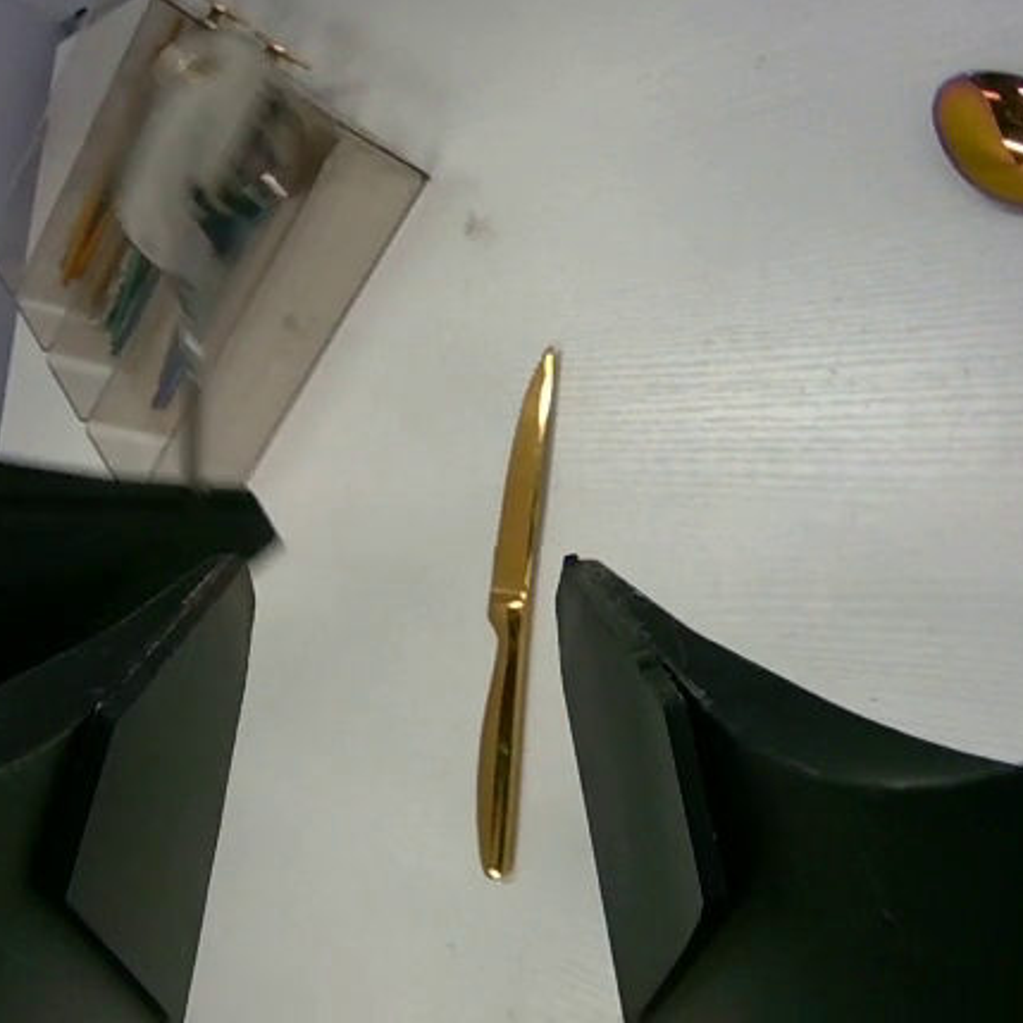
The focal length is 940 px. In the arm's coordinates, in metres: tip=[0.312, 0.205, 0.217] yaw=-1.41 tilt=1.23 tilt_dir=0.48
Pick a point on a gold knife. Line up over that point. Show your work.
Gold knife: pixel (516, 597)
Where the gripper would land: (851, 631)
Gap right in the image: about -0.130 m
Gap up in the image: about 0.019 m
Image right, in the arm's axes = (cos(yaw), sin(yaw)) = (cos(-1.41), sin(-1.41)) = (0.160, -0.987)
Image up, in the arm's axes = (-sin(yaw), cos(yaw)) = (0.987, 0.160)
Move = gap right * image right + gap up * image up = -0.130 * (0.160, -0.987) + 0.019 * (0.987, 0.160) = (-0.002, 0.131) m
New position = tip + move = (0.312, 0.205) + (-0.002, 0.131) = (0.310, 0.336) m
Distance to move = sqrt((-0.002)^2 + 0.131^2) = 0.131 m
Lined up before moving (within 0.02 m)? 0.131 >= 0.02, so no
